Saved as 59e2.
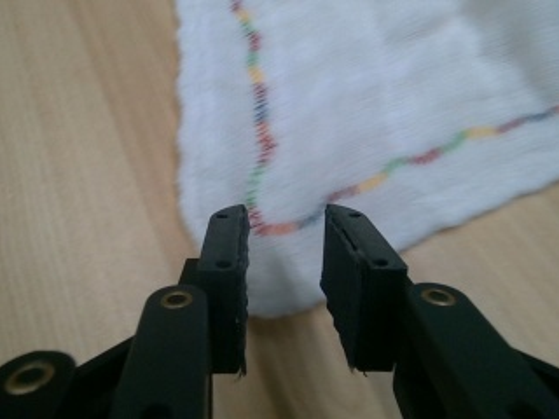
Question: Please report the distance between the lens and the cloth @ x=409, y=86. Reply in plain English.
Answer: It's 0.159 meters away.

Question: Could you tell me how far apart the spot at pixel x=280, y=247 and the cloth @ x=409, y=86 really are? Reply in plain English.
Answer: Estimated: 0.088 meters.

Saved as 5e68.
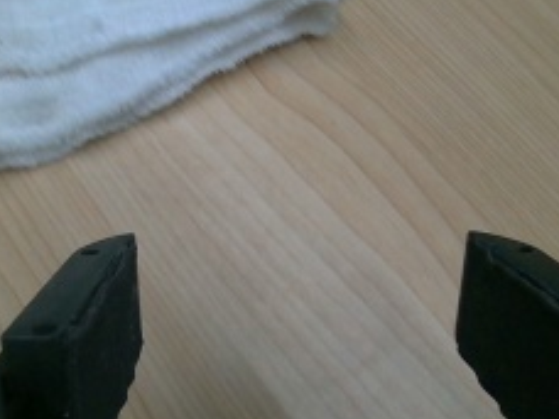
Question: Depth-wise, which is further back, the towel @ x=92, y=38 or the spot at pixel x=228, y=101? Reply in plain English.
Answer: The spot at pixel x=228, y=101 lies farther out.

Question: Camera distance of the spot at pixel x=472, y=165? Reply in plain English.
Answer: Approximately 0.193 meters.

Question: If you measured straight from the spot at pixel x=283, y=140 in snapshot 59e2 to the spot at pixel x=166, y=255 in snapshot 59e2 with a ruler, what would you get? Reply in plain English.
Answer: About 0.062 meters apart.

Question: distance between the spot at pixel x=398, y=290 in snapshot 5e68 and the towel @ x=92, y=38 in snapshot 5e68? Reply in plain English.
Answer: It comes to 0.116 meters.

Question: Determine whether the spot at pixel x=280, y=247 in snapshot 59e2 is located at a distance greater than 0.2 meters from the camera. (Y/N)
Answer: N

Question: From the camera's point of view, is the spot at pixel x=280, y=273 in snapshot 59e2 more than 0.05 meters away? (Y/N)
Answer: Y

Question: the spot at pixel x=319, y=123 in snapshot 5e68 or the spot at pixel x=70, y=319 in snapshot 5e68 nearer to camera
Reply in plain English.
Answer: The spot at pixel x=70, y=319 in snapshot 5e68 is closest.

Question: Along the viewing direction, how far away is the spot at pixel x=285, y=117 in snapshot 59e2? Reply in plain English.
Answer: That's 0.151 meters.

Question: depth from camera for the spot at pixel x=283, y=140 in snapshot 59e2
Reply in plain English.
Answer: The depth is 0.147 meters.

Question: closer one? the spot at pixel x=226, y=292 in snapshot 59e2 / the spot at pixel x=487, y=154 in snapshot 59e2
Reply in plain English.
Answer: I'd say the spot at pixel x=226, y=292 in snapshot 59e2.

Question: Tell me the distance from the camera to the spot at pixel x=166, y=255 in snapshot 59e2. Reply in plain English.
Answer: That's 0.125 meters.

